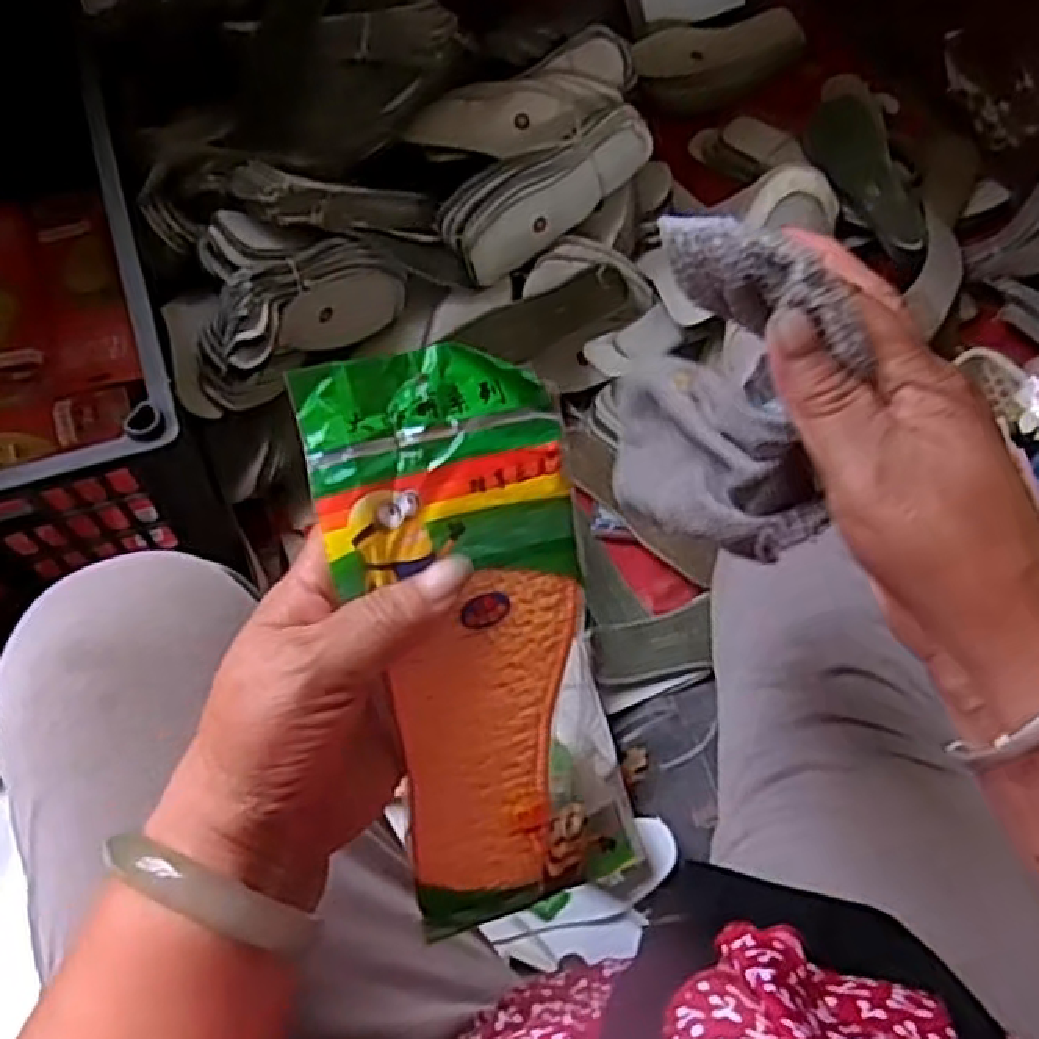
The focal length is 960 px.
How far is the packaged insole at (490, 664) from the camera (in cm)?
34.3
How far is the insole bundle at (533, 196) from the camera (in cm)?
95.5
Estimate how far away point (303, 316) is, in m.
0.811
